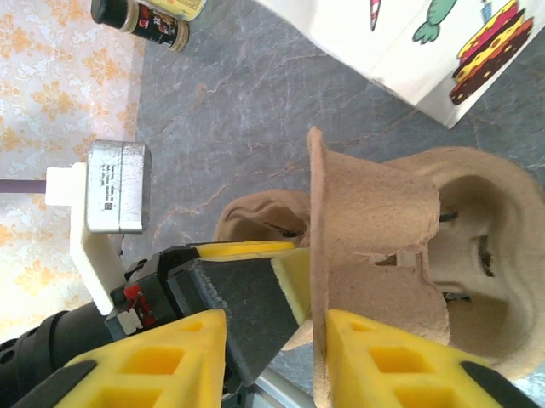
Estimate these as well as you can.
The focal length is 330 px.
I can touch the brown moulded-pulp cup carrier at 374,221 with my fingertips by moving 3.7 centimetres right, 1.0 centimetres up and 4.1 centimetres forward.
